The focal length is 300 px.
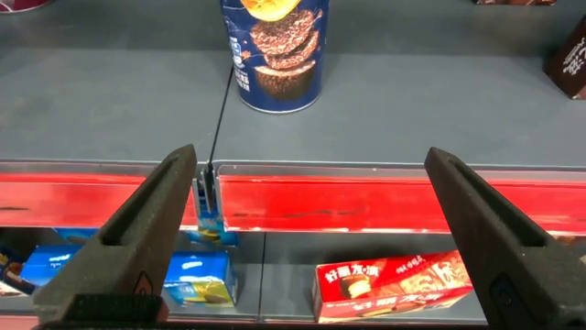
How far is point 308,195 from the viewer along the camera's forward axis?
0.648 feet

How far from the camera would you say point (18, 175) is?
20.0 centimetres

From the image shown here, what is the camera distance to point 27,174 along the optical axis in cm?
20.0

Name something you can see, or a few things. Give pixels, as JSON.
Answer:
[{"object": "blue can", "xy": [274, 50]}]
